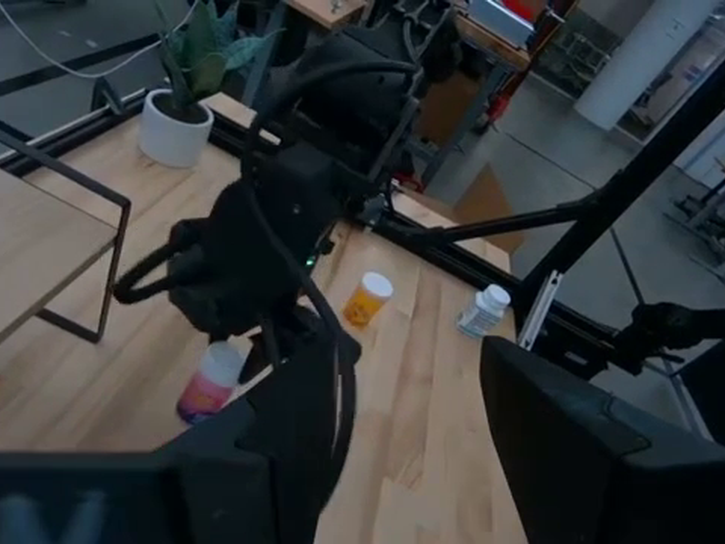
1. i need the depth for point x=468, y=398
About 67cm.
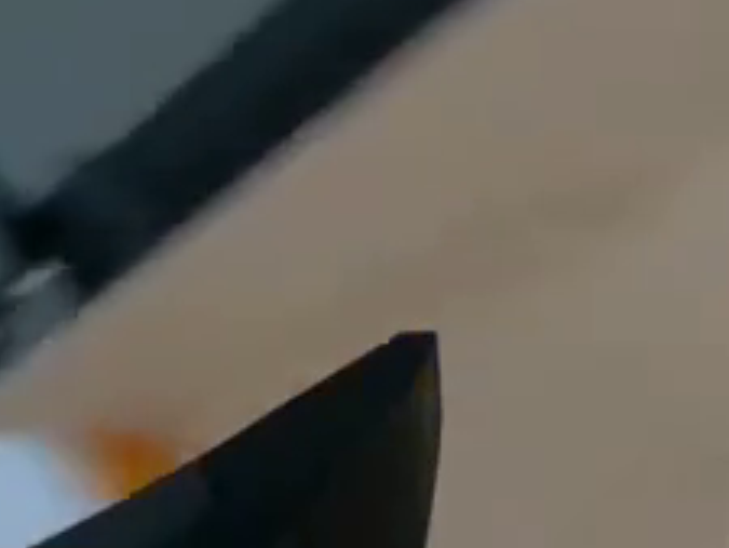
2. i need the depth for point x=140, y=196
About 87cm.
